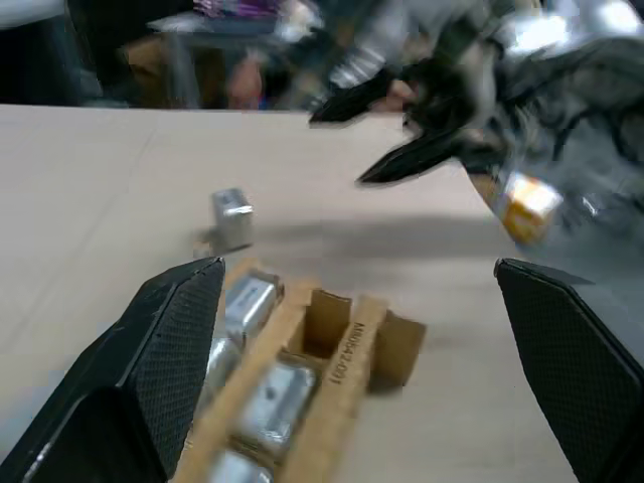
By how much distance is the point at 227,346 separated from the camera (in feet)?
0.682

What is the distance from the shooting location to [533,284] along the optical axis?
0.085 metres

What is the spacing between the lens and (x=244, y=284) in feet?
0.797

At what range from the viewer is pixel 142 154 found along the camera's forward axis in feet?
1.616

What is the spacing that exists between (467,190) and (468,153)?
0.190 metres

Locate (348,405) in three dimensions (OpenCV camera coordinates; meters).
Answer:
(0.013, 0.081, 0.197)

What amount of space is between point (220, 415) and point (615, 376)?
0.547 ft

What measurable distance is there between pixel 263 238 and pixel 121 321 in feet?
0.969

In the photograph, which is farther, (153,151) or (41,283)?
(153,151)

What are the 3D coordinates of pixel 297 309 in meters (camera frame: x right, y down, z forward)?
(-0.016, 0.042, 0.245)

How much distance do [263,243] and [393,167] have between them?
14.2 cm

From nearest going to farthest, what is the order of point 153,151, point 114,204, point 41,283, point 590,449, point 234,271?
point 590,449 < point 234,271 < point 41,283 < point 114,204 < point 153,151

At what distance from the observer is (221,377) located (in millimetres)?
203

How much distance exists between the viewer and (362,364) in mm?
215

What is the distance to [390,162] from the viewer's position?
27.1cm

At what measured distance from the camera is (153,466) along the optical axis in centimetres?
6.6

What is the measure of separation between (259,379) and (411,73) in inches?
9.11

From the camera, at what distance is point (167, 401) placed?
68mm

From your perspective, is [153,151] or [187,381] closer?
[187,381]

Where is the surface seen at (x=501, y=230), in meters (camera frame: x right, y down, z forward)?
(0.173, -0.010, 0.386)

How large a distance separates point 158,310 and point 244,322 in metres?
0.151

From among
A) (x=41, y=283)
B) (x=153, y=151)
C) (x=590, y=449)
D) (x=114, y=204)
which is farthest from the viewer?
(x=153, y=151)

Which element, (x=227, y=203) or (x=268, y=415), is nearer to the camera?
(x=268, y=415)
